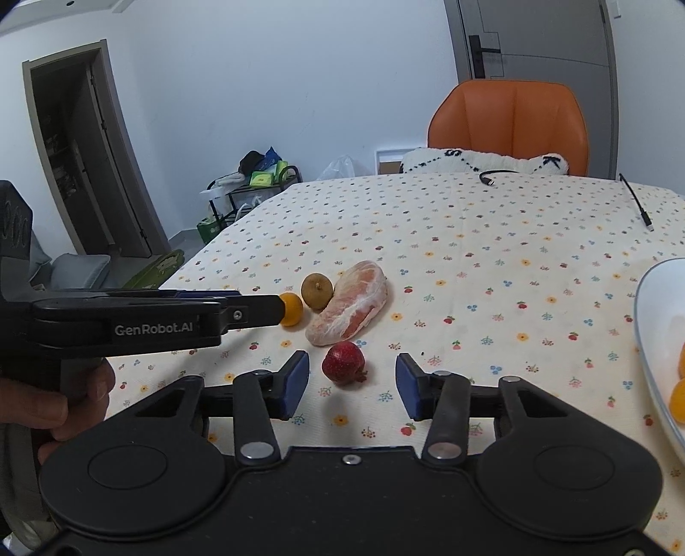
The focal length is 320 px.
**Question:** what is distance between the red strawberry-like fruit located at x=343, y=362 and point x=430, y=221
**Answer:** 221 millimeters

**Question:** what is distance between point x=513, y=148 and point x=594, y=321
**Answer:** 782 millimeters

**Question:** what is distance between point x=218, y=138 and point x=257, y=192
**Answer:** 572 millimeters

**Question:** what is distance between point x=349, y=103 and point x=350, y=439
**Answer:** 1775 millimeters

